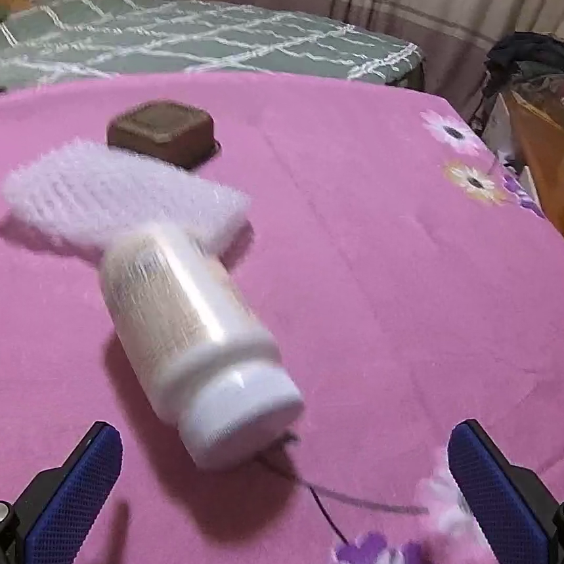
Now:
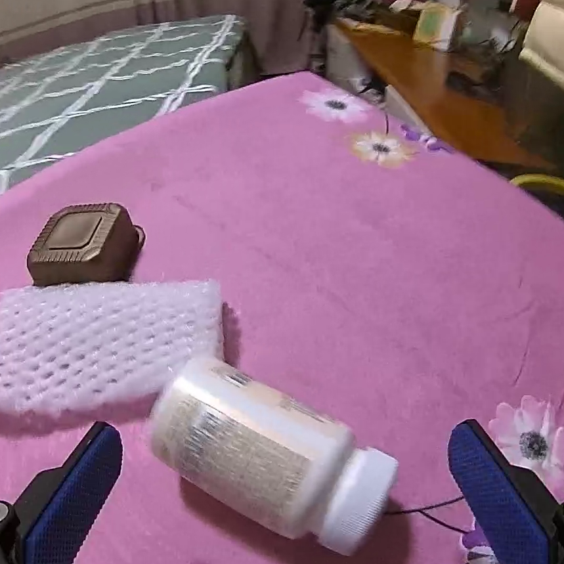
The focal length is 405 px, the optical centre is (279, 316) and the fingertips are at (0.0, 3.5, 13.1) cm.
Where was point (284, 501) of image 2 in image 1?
[163, 357]
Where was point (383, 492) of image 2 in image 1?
[255, 407]
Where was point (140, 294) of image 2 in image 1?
[180, 178]
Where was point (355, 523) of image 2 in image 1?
[212, 422]
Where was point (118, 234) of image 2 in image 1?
[195, 136]
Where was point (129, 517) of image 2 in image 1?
[50, 342]
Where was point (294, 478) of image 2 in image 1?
[183, 338]
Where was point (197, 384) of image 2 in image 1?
[167, 231]
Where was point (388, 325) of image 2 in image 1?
[383, 303]
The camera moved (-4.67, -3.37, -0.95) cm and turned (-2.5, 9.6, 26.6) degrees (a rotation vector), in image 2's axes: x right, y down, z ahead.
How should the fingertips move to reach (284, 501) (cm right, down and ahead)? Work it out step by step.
Match in image 1: (163, 357)
Lens distortion: significant, but it mostly cancels in the depth
With the camera's turn undone = (163, 357) rotated by (2.5, -9.6, -26.6) degrees = (118, 408)
Shift in x = 118 − 284 = -166 px
Pixels from centre = 118 − 279 = -161 px
Depth = (focal length × move right − pixels from centre × move ahead) ÷ shift = (405 × (-4.67) − (-161) × (-0.95)) ÷ (-166) = (-1891.35 − 152.95) ÷ (-166) = -2044.3 ÷ (-166) = 12.3 cm
Right of the camera ≈ 0.2 cm
Down from the camera ≈ 6.1 cm
Offset = (right, down, depth) − fingertips = (0.2, 6.1, 12.3) − (0.0, 3.5, 13.1) = (0.2, 2.6, -0.8) cm
If I closed now, would that point be between the fingertips? no
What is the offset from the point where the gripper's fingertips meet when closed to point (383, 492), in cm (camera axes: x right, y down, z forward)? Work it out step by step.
Match in image 1: (255, 407)
Lens distortion: significant, but it mostly cancels in the depth
With the camera's turn undone = (255, 407) rotated by (2.5, -9.6, -26.6) degrees = (229, 407)
Shift in x = 229 − 383 = -154 px
Pixels from centre = 229 − 279 = -50 px
Depth = (focal length × move right − pixels from centre × move ahead) ÷ shift = (405 × (-4.67) − (-50) × (-0.95)) ÷ (-154) = (-1891.35 − 47.5) ÷ (-154) = -1938.85 ÷ (-154) = 12.6 cm
Right of the camera ≈ 3.6 cm
Down from the camera ≈ 6.0 cm
Offset = (right, down, depth) − fingertips = (3.6, 6.0, 12.6) − (0.0, 3.5, 13.1) = (3.6, 2.5, -0.5) cm
If I closed now, would that point be between the fingertips? no
